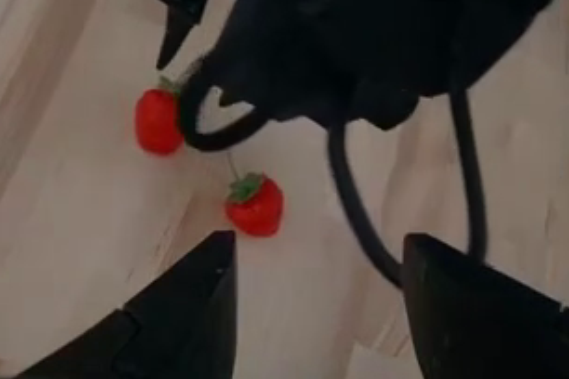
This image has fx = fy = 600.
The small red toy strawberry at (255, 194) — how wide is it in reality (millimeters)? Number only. 35
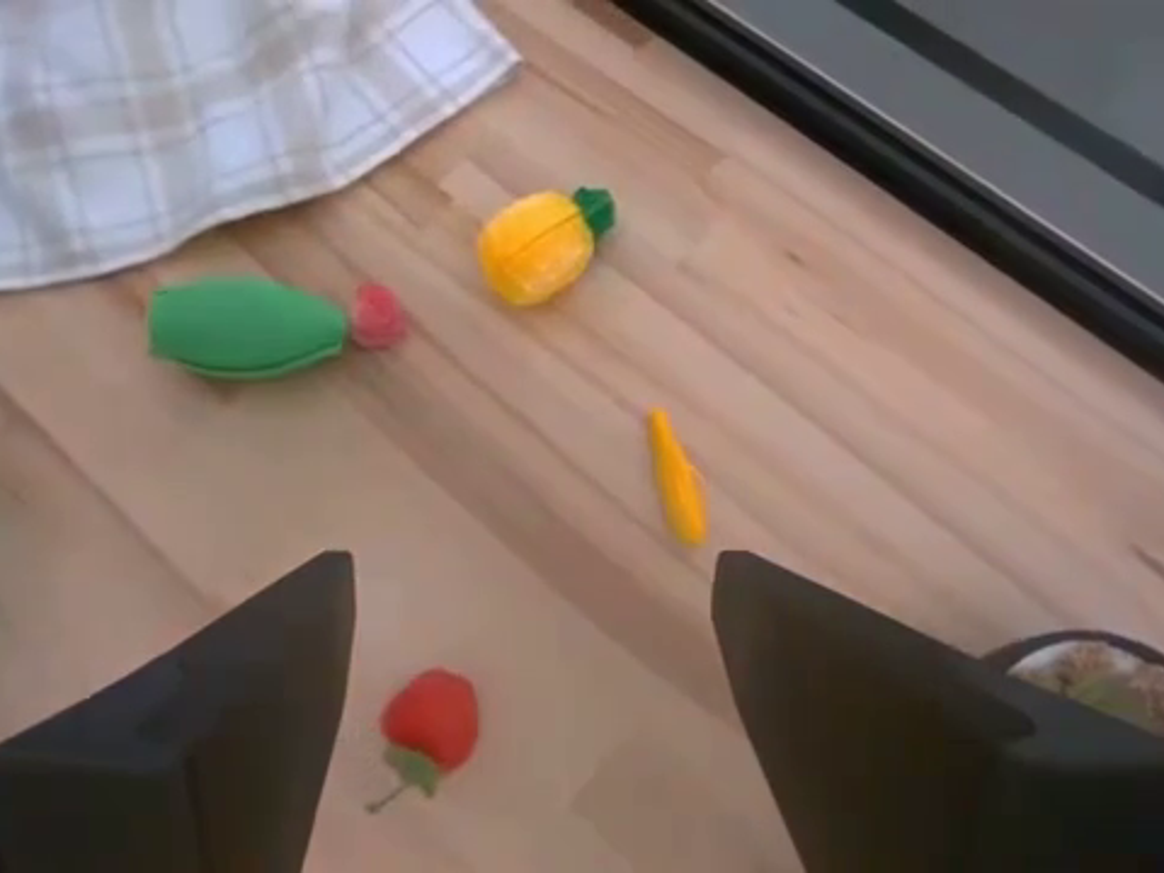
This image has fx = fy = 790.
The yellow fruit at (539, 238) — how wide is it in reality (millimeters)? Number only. 45
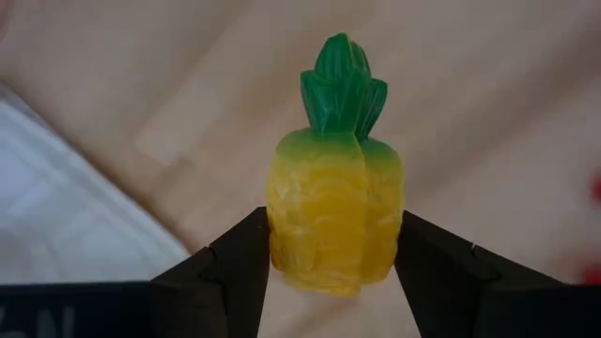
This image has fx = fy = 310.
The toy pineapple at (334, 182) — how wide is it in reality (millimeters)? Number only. 37
